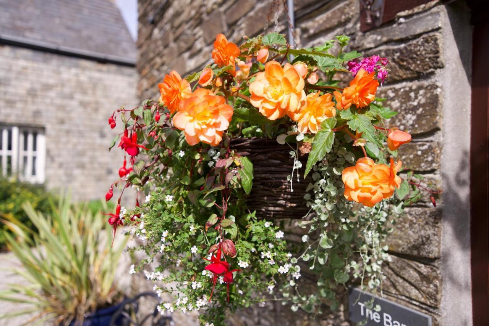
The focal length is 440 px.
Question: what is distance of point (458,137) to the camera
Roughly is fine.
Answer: Roughly 79 centimeters.

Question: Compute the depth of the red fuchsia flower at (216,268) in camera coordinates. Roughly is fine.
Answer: Roughly 60 centimeters.

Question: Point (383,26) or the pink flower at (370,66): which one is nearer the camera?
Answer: The pink flower at (370,66).

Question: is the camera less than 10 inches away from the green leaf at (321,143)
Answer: No.

